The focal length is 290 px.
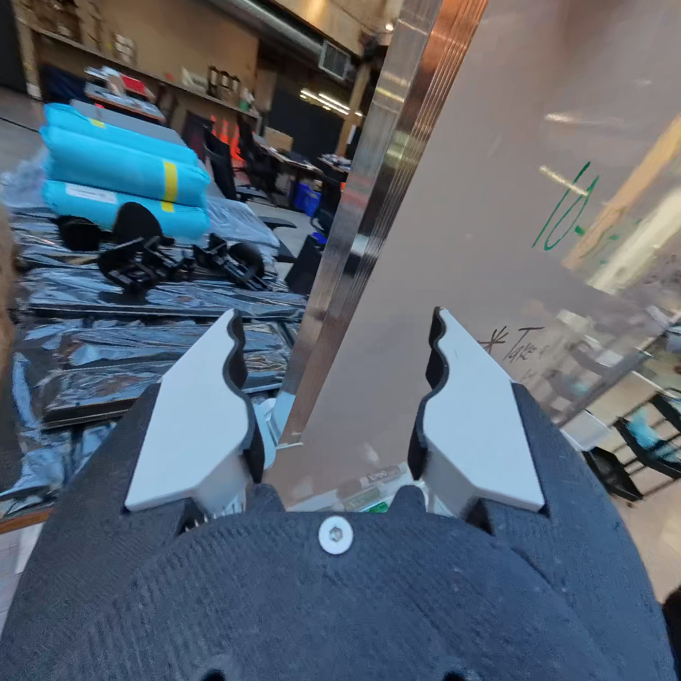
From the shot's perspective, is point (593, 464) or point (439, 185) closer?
point (439, 185)

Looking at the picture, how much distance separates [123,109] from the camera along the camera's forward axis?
3416 mm

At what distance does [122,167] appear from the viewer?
792 millimetres

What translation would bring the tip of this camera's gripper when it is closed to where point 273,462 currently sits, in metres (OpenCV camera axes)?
(-0.042, 0.090, 0.025)

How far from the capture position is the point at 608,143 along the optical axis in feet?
0.475

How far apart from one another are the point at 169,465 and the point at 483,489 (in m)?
0.070

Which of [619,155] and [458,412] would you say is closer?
[458,412]

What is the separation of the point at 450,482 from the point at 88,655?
66 mm

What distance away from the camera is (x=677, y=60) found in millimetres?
132

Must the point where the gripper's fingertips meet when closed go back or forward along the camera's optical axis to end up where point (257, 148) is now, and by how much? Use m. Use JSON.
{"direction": "forward", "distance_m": 4.564}

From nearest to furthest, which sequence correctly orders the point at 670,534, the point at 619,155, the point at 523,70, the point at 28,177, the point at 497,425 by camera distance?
1. the point at 497,425
2. the point at 523,70
3. the point at 619,155
4. the point at 28,177
5. the point at 670,534

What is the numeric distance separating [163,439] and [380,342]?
0.115m

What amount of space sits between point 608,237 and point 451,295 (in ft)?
0.480

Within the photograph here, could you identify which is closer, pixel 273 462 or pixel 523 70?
pixel 523 70

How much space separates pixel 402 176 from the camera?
0.105m

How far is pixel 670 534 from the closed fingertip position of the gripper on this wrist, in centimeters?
306.1

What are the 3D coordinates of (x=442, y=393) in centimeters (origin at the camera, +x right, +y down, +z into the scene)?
(3.1, 1.6, 8.5)

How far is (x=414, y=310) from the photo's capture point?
159mm

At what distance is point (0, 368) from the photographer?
43.2 centimetres

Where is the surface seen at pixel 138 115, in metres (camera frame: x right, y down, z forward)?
(-2.469, -2.750, 3.492)

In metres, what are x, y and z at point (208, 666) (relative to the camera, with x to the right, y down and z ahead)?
(-0.017, 0.043, 0.037)

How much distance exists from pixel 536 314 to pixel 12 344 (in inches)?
29.45

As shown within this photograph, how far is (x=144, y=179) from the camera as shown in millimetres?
826

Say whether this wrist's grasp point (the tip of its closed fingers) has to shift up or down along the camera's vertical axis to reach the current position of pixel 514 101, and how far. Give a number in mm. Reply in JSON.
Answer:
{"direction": "up", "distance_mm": 75}

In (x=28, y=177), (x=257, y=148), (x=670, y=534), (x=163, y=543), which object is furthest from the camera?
(x=257, y=148)

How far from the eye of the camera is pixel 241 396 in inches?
3.34
